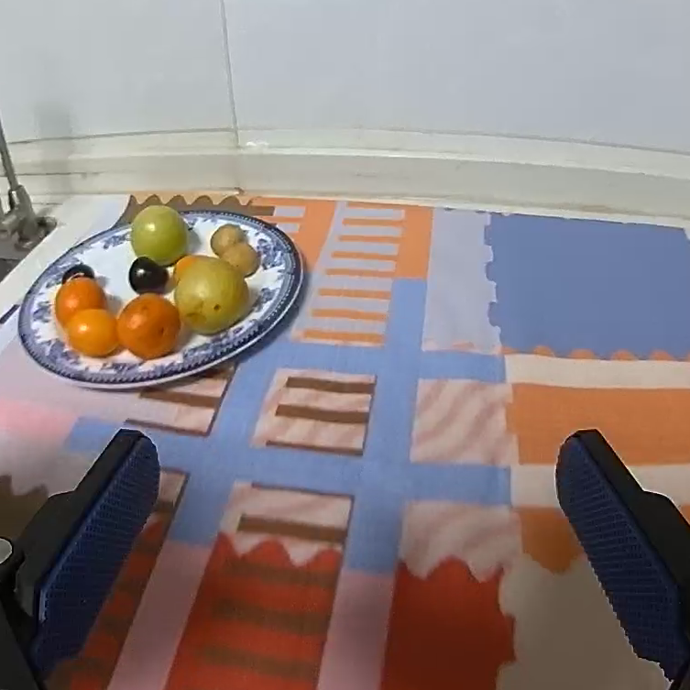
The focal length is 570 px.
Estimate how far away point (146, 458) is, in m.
0.103
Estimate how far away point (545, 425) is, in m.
0.295
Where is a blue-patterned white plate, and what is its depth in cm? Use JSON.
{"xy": [275, 287], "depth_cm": 39.3}
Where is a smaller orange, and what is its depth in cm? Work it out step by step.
Location: (147, 324)
Endpoints: (148, 294), (148, 359)
Size in the image = 359 − 294 = 65 px
Real size ≈ 4.0 cm
Distance = focal length × real size ÷ size in the image = 570 × 4.0 ÷ 65 = 35.1 cm
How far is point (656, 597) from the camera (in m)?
0.065
